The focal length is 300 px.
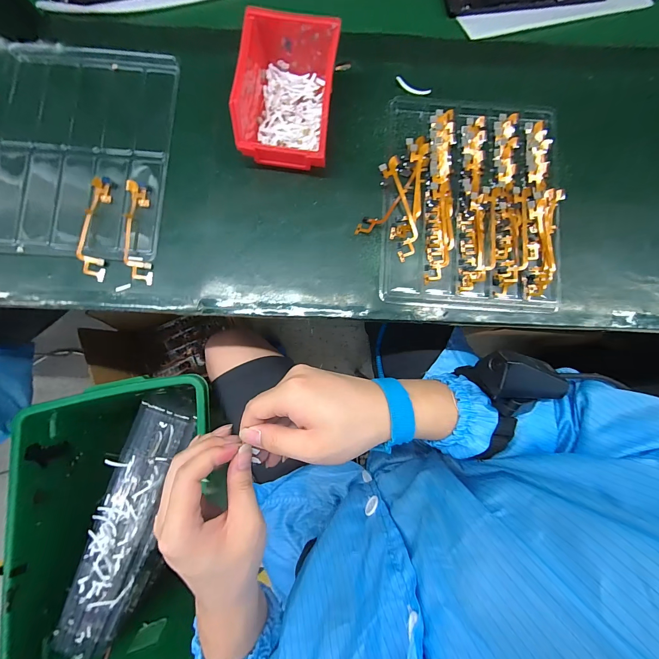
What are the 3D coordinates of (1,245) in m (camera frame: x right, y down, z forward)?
(-0.407, -0.104, 0.375)

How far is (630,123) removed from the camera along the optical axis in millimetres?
445

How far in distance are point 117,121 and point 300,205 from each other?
0.874ft

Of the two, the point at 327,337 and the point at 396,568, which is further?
the point at 327,337

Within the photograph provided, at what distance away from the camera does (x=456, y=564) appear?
0.197 metres

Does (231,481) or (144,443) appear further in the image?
(144,443)

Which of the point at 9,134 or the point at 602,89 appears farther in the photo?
the point at 602,89

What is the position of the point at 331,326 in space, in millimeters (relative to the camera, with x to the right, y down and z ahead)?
(9, -11, 1102)

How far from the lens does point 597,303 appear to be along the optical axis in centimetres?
38.5

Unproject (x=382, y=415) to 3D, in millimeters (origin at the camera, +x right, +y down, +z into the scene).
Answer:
(40, 65, 228)

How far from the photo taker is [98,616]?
499 millimetres

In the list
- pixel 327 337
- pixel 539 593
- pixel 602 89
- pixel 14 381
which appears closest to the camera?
pixel 539 593

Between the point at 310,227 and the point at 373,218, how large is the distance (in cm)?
8.1

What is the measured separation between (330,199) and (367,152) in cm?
8.2

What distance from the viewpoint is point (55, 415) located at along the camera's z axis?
1.752 ft

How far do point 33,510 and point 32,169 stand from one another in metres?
0.527

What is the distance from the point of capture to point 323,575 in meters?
0.264

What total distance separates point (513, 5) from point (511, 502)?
0.648m

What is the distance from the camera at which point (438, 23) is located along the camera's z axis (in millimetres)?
444

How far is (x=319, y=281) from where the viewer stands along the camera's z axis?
0.377 metres

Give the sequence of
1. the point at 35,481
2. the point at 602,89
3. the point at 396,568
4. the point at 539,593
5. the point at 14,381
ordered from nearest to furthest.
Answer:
the point at 539,593 < the point at 396,568 < the point at 602,89 < the point at 35,481 < the point at 14,381

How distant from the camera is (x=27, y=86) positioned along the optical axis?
39.7cm

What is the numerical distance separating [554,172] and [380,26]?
1.110 feet
